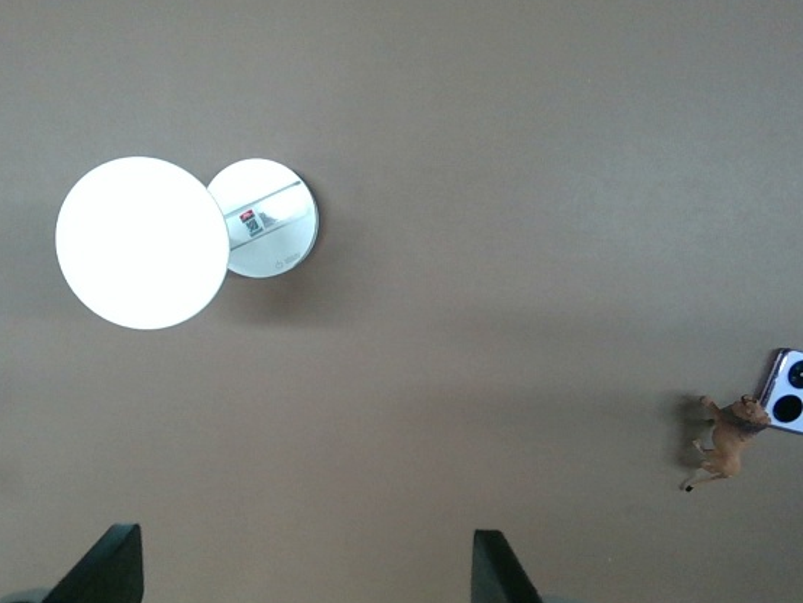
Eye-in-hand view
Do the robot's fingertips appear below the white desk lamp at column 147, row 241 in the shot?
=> yes
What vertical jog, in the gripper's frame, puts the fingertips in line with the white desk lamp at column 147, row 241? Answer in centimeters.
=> up: 11.7
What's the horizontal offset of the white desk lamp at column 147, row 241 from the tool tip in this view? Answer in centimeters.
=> left: 12.5
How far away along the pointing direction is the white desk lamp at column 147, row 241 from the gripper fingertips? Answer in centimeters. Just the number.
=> 23.3
